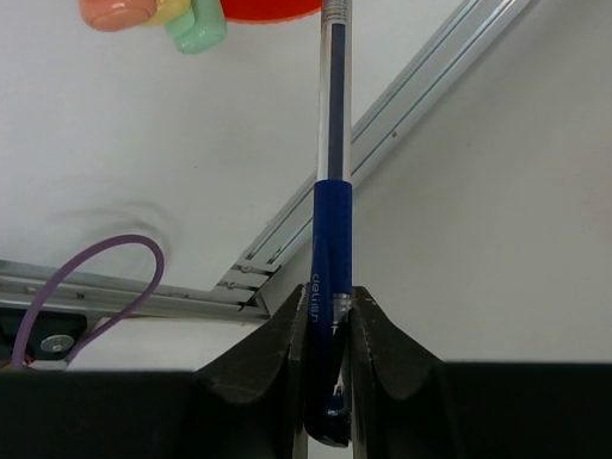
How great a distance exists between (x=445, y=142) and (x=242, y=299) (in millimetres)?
297

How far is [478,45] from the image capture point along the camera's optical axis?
1.349 ft

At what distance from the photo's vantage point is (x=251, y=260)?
0.52 meters

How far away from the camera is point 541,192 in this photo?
0.40 m

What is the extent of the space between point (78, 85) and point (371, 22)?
0.668 ft

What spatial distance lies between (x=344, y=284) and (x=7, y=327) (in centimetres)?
42.2

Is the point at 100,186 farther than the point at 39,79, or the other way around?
the point at 100,186

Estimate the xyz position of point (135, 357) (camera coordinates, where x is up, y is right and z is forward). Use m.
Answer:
(-0.145, -0.193, 0.543)

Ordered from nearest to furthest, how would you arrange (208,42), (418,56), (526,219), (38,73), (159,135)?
(208,42) → (38,73) → (159,135) → (418,56) → (526,219)

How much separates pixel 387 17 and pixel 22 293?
1.228 ft

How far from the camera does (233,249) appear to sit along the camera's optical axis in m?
0.47

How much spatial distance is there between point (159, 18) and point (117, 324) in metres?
0.39

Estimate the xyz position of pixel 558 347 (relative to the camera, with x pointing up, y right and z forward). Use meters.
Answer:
(-0.096, 0.206, 0.371)

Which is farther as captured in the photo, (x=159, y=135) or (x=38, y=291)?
(x=38, y=291)

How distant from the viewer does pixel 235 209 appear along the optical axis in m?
0.43

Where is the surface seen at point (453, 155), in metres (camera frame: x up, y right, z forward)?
(0.076, 0.152, 0.473)

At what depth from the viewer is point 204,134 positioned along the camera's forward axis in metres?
0.36

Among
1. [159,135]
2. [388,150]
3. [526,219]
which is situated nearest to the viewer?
[159,135]

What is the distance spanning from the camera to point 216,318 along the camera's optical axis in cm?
55.1

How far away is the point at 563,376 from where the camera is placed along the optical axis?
1.29 inches

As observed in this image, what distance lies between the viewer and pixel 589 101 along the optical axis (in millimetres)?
385

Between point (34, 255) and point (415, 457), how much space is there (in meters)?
0.41

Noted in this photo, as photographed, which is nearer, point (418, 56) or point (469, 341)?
point (418, 56)
